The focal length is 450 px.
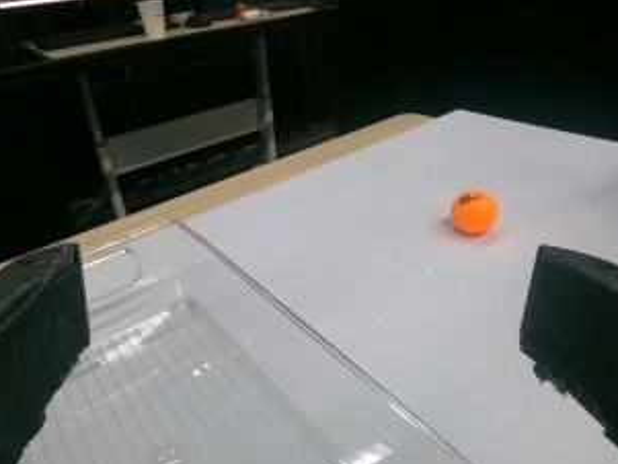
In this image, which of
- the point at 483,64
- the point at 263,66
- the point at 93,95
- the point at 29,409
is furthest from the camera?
the point at 263,66

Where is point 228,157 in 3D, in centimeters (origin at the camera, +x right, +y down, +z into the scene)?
(-43.2, -40.0, 235.4)

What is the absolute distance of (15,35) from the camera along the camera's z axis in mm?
1314

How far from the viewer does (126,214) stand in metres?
1.896

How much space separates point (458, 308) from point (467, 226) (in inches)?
3.83

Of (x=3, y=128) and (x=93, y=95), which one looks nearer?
(x=3, y=128)

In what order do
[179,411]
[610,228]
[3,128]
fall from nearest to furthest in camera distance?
[179,411], [610,228], [3,128]

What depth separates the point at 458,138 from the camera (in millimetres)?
638

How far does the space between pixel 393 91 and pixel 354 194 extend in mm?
1012

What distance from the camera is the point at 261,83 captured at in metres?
1.903

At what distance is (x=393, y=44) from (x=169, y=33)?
67.0 cm

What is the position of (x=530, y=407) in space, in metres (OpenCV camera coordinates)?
(0.132, 0.105, 0.280)

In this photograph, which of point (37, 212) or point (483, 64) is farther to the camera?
point (37, 212)

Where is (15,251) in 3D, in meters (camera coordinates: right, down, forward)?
(-0.965, 0.065, 1.372)

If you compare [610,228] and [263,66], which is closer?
[610,228]

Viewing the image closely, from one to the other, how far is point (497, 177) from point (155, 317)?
0.408 metres

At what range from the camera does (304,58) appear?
227.7 cm

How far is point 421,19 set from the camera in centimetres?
124.8

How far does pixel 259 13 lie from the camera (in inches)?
57.61

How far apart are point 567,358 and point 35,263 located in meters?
0.092

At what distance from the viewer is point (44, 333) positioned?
6.8 cm

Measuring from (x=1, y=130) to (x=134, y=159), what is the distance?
58.0cm

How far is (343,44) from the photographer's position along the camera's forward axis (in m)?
1.649
